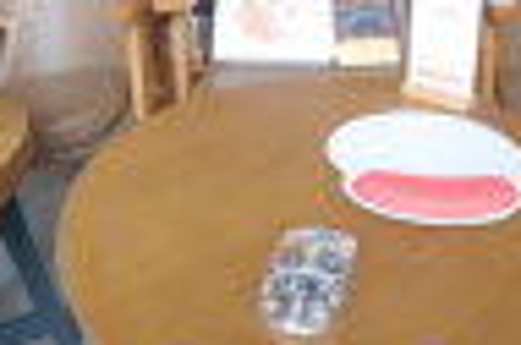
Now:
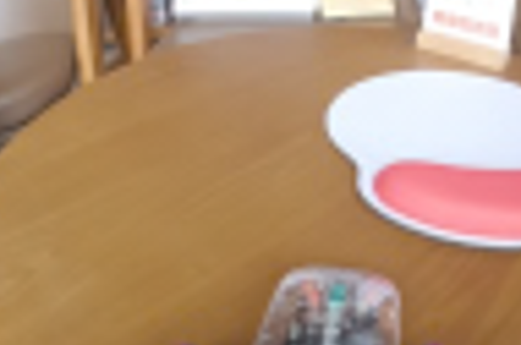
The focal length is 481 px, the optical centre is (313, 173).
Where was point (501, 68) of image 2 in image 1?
[465, 110]
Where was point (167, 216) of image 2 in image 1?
[219, 200]
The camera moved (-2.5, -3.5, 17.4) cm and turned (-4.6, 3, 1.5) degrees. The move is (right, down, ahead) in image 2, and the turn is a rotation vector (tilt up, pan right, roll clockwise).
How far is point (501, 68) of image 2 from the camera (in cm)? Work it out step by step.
In image 1: (465, 110)
Lens distortion: too large to triangulate
Estimated depth ≈ 49.7 cm
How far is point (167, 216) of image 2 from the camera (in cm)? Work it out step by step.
In image 1: (219, 200)
Lens distortion: small
With the camera's turn undone = (219, 200) rotated by (4.6, -3, -1.5) degrees = (193, 164)
Disparity in y = 164 − 216 = -52 px
Pixels from centre = 164 − 173 = -9 px
Depth = (focal length × move down − pixels from centre × move ahead) / disparity = (481 × (-3.5) − (-9) × 17.4) / (-52) = (-1683.5 − (-156.6)) / (-52) = -1526.9 / (-52) = 29.4 cm
